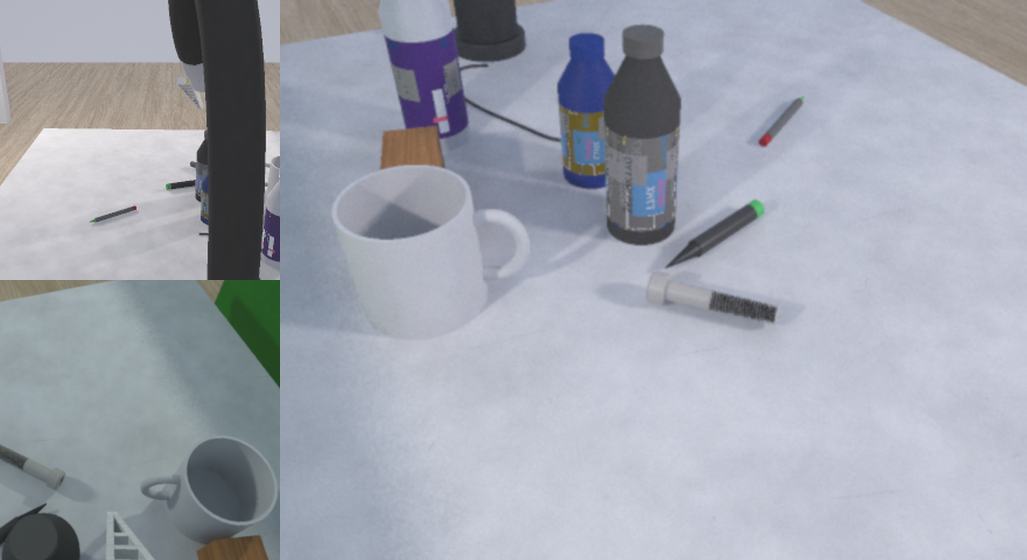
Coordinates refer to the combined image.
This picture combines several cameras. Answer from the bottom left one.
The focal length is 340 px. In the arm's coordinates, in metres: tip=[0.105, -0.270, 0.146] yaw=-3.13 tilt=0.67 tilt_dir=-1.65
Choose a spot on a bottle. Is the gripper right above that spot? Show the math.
Bottle: at (37, 550)
Where the gripper would land if lowered straight down: (50, 547)
Gap right in the image ≈ -0.008 m
Gap up in the image ≈ -0.002 m
Image right, in the arm's axes = (cos(yaw), sin(yaw)) = (cos(-3.13), sin(-3.13)) = (-1.000, -0.012)
Image up, in the arm's axes = (-sin(yaw), cos(yaw)) = (0.012, -1.000)
Move = gap right * image right + gap up * image up = -0.008 * (-1.000, -0.012) + (-0.002) * (0.012, -1.000) = (0.008, 0.002) m
New position = tip + move = (0.105, -0.270) + (0.008, 0.002) = (0.113, -0.268) m
Distance to move = sqrt(0.008^2 + 0.002^2) = 0.008 m
Lined up (within 0.02 m)? 0.008 < 0.02, so yes
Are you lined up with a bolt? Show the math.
Bolt: at (29, 465)
Where the gripper would land if lowered straight down: (50, 547)
Gap right in the image ≈ -0.048 m
Gap up in the image ≈ 0.115 m
Image right, in the arm's axes = (cos(yaw), sin(yaw)) = (cos(-3.13), sin(-3.13)) = (-1.000, -0.012)
Image up, in the arm's axes = (-sin(yaw), cos(yaw)) = (0.012, -1.000)
Move = gap right * image right + gap up * image up = -0.048 * (-1.000, -0.012) + 0.115 * (0.012, -1.000) = (0.049, -0.114) m
New position = tip + move = (0.105, -0.270) + (0.049, -0.114) = (0.154, -0.384) m
Distance to move = sqrt(0.049^2 + (-0.114)^2) = 0.124 m
Lined up (within 0.02 m)? 0.124 >= 0.02, so no
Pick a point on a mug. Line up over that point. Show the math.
Mug: at (219, 487)
Where the gripper would land if lowered straight down: (50, 547)
Gap right in the image ≈ 0.184 m
Gap up in the image ≈ 0.103 m
Image right, in the arm's axes = (cos(yaw), sin(yaw)) = (cos(-3.13), sin(-3.13)) = (-1.000, -0.012)
Image up, in the arm's axes = (-sin(yaw), cos(yaw)) = (0.012, -1.000)
Move = gap right * image right + gap up * image up = 0.184 * (-1.000, -0.012) + 0.103 * (0.012, -1.000) = (-0.183, -0.105) m
New position = tip + move = (0.105, -0.270) + (-0.183, -0.105) = (-0.078, -0.375) m
Distance to move = sqrt((-0.183)^2 + (-0.105)^2) = 0.211 m
Lined up already (within 0.02 m)? 0.211 >= 0.02, so no
